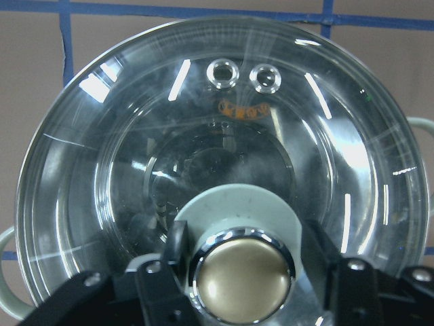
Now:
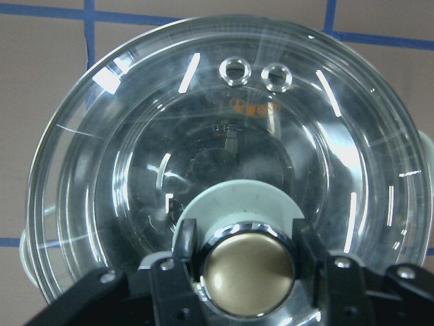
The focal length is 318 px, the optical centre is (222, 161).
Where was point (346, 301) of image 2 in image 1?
on the gripper
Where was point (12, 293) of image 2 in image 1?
out of view
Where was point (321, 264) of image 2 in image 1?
on the gripper
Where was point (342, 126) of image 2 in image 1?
[347, 121]
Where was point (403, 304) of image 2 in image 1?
on the gripper
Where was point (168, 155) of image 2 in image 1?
[152, 158]
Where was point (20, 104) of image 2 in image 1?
out of view
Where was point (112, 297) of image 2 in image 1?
on the gripper
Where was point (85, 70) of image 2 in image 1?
[63, 68]
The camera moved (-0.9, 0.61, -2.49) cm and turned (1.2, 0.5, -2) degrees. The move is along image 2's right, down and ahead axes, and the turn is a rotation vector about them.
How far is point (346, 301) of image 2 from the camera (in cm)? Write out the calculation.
Match in image 1: it moves with the camera, so can't triangulate
Depth by eye ≈ 8.4 cm
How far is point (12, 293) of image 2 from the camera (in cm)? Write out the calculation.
Match in image 1: out of view, so can't triangulate
Depth by eye ≈ 34.7 cm
